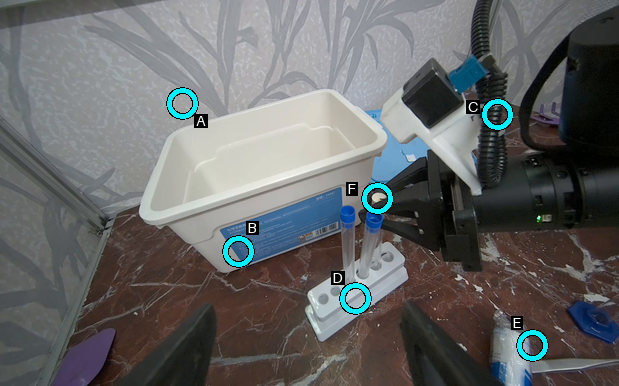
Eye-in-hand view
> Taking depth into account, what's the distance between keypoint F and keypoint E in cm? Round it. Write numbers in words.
Twenty-five centimetres.
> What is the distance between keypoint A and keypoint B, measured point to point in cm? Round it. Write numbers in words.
Thirty-seven centimetres.
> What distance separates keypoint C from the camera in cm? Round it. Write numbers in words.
Thirteen centimetres.
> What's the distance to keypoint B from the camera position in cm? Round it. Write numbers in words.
Thirty-four centimetres.
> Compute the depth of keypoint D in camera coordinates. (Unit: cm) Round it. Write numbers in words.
Twenty-eight centimetres.
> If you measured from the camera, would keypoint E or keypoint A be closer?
Keypoint E.
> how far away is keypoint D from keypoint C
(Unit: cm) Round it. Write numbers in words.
Twenty-three centimetres.
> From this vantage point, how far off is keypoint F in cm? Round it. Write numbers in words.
Twenty-three centimetres.
